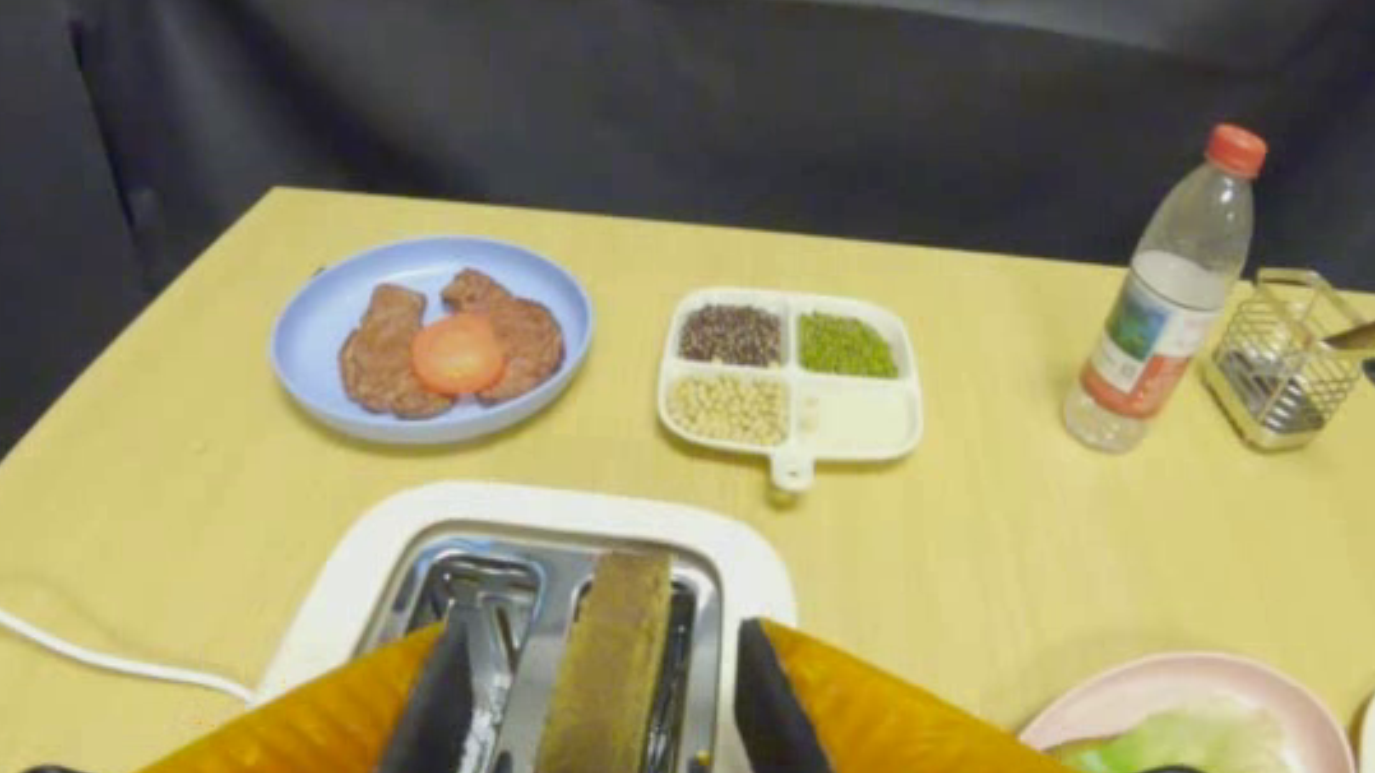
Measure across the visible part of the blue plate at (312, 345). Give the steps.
Physical span ≈ 20.4 cm
Edges: (271, 340), (588, 340)
Span in the image = 588 - 271 = 317 px
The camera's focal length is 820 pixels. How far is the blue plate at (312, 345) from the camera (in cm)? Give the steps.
Distance from the camera = focal length · physical span / span in the image = 820 · 20.4 / 317 = 52.8 cm
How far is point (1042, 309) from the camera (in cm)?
61.1
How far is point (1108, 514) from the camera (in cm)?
41.4
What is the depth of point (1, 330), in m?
0.613
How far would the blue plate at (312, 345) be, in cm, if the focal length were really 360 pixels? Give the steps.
Distance from the camera = focal length · physical span / span in the image = 360 · 20.4 / 317 = 23.2 cm
